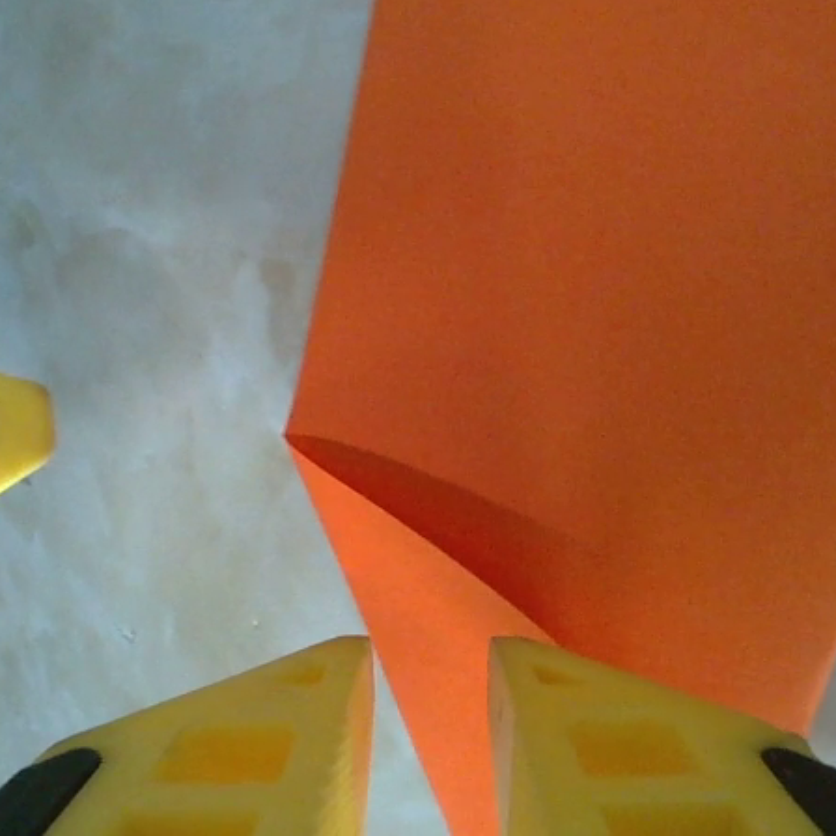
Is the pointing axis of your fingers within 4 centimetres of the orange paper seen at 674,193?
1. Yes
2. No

2.

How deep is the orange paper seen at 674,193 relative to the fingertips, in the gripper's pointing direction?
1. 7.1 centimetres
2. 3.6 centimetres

2.

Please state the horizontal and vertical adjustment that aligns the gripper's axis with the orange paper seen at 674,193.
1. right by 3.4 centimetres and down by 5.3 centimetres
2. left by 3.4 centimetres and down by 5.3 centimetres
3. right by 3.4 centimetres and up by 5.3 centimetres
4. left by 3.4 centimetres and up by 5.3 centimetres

3.

